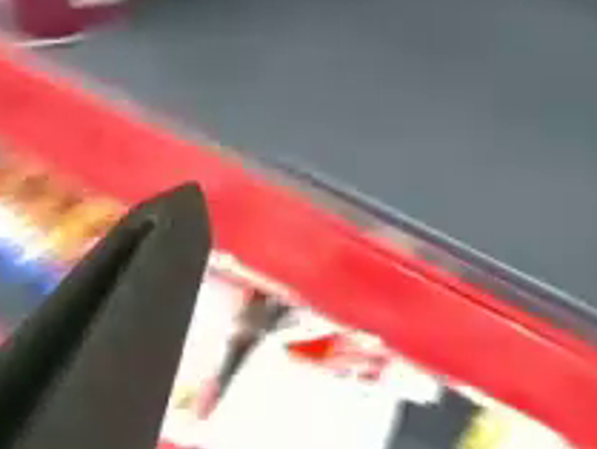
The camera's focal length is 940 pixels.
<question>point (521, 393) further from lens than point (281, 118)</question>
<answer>No</answer>
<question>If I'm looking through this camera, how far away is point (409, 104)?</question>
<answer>361 millimetres</answer>
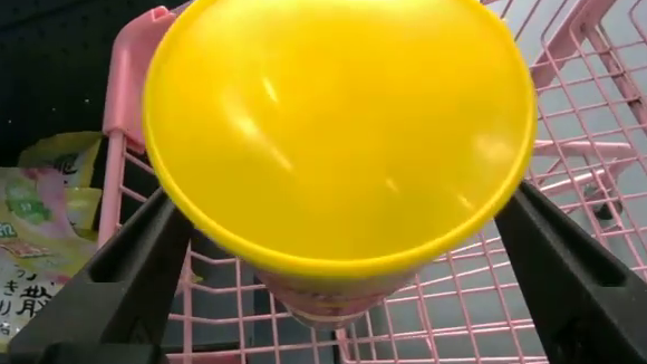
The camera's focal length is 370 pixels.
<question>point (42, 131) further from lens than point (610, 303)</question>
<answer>Yes</answer>
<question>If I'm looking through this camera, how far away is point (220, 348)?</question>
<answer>359 millimetres</answer>
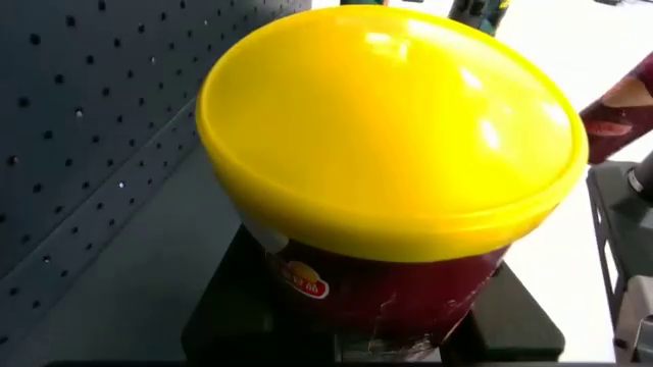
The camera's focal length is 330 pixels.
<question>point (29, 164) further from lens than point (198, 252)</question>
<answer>No</answer>
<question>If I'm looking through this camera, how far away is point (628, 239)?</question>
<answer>431 millimetres</answer>
